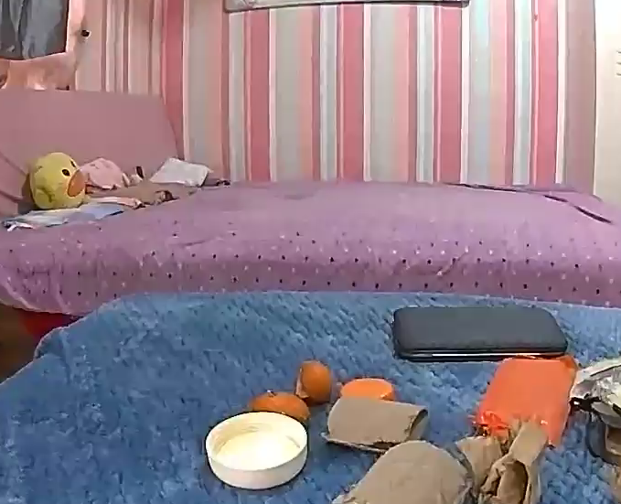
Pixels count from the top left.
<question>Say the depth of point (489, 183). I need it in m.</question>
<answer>I'd say 2.984m.</answer>
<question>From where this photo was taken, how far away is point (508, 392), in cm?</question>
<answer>38.8cm, roughly.</answer>
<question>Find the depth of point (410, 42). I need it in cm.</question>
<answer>About 294.2cm.</answer>
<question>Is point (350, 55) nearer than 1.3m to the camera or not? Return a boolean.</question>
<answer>false</answer>
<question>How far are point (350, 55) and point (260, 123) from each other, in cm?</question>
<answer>Somewhere around 63.4cm.</answer>
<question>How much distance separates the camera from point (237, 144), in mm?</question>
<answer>It's about 3248mm away.</answer>
